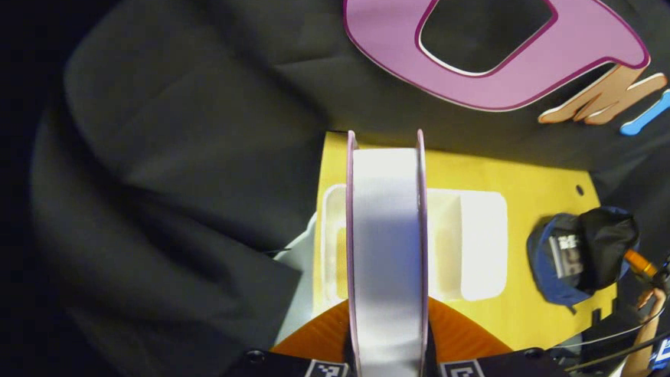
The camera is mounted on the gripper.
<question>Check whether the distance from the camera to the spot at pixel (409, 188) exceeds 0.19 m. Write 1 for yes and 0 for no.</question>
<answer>0</answer>
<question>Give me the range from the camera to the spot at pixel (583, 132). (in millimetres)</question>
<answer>Its depth is about 365 mm.</answer>
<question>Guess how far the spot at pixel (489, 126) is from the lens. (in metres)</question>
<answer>Estimated at 0.411 m.</answer>
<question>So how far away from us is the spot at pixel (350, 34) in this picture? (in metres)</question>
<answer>That's 0.230 m.</answer>
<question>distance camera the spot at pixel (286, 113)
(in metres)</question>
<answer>0.417 m.</answer>
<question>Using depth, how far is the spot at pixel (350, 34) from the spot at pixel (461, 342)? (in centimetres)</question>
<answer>Looks like 31.7 cm.</answer>
